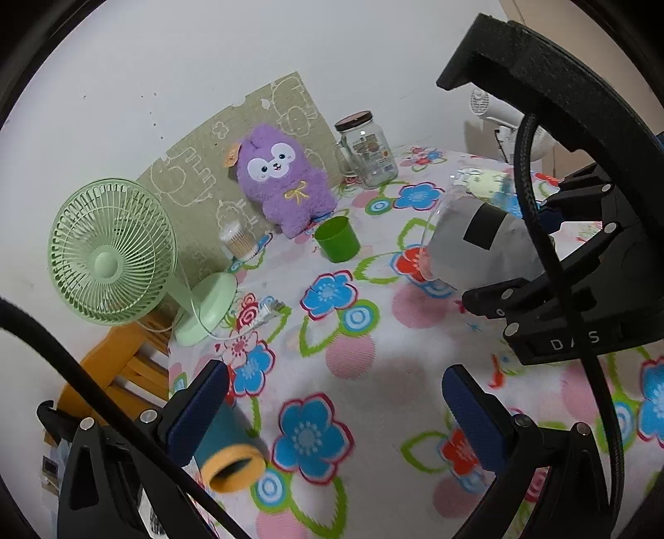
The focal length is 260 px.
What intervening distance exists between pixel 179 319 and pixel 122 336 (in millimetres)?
189

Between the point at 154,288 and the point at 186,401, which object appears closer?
the point at 186,401

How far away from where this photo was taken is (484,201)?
0.773 ft

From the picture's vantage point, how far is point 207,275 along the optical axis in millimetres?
521

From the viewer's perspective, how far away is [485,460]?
0.203ft

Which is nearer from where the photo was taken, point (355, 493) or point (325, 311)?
point (355, 493)

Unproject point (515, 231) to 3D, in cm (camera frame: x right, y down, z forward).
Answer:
(10.1, -3.2, 11.4)

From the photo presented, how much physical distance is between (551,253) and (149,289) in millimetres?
416

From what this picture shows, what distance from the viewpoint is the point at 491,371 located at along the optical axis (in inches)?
6.76

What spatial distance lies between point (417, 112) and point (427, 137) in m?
0.082

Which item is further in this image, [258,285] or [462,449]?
[258,285]

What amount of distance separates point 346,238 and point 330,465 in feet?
0.863

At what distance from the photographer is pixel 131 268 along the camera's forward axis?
0.257 meters

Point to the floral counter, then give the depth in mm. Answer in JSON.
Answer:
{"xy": [374, 332], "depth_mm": 254}

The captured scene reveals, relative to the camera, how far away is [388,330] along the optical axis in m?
0.247

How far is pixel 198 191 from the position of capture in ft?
1.416

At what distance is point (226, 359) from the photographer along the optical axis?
33.0cm

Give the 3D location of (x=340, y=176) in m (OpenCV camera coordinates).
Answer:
(0.013, -0.262, 0.551)
